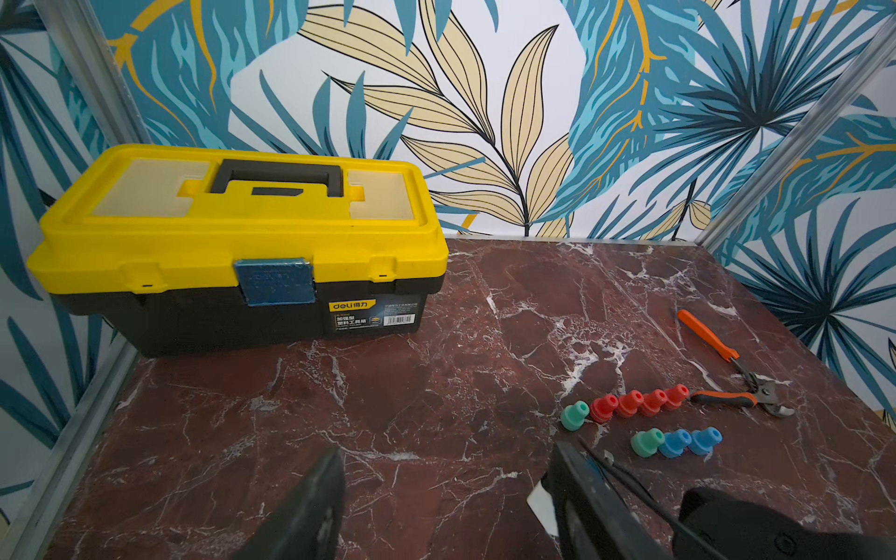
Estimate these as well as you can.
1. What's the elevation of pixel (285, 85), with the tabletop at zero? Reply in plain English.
It's 21.2 cm up.
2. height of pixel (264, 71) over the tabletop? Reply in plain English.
Its height is 22.5 cm.
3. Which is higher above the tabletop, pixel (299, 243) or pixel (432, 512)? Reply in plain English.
Pixel (299, 243) is higher.
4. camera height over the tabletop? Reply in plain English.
It's 38.7 cm up.
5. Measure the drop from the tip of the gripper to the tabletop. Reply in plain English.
The tips are 28.6 cm up.
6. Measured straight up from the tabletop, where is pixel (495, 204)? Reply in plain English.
Its height is 5.3 cm.
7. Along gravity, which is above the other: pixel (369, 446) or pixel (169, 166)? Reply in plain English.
It's pixel (169, 166).
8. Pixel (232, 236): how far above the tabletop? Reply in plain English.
It's 17.5 cm up.
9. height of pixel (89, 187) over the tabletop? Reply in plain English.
It's 17.9 cm up.
